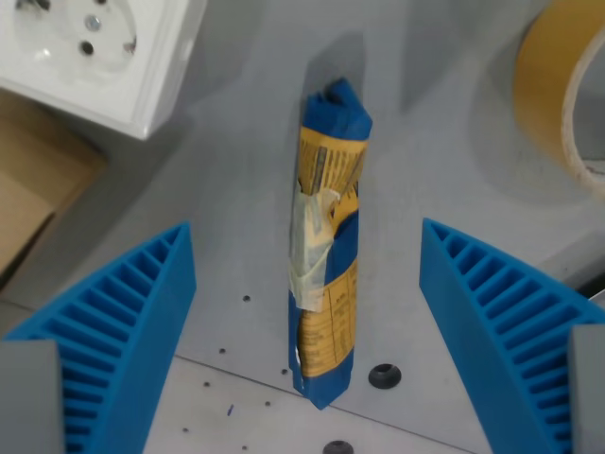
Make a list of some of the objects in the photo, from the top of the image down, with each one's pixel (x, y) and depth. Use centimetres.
1. yellow tape roll: [553, 60]; 21.2 cm
2. blue and yellow wrapper: [336, 129]; 21.8 cm
3. brown cardboard box: [44, 167]; 21.5 cm
4. black metallic object: [387, 375]; 31.5 cm

